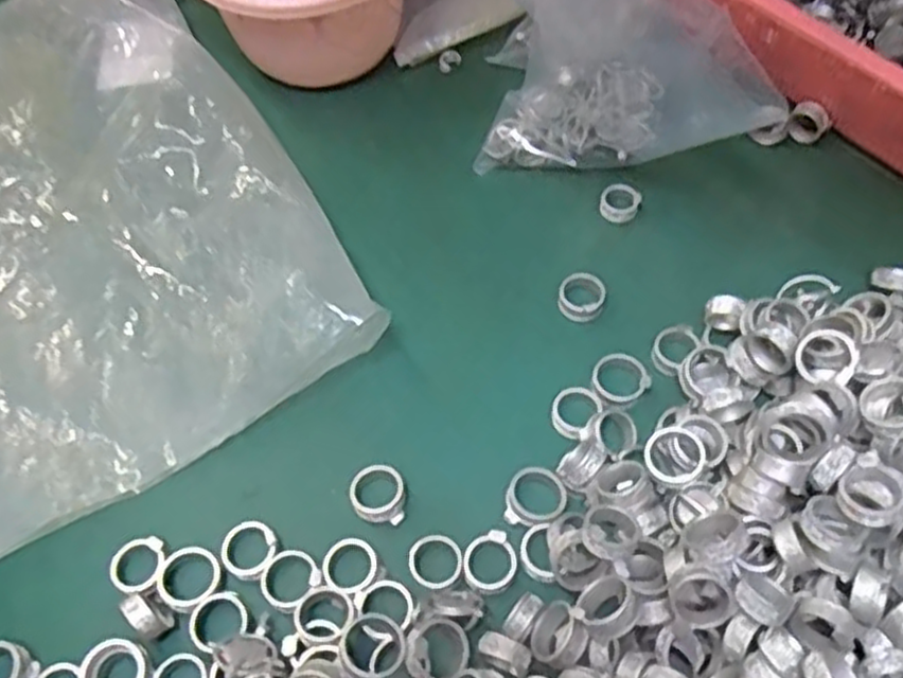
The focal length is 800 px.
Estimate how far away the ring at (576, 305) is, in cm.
44.5
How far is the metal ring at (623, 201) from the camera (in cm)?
47.9
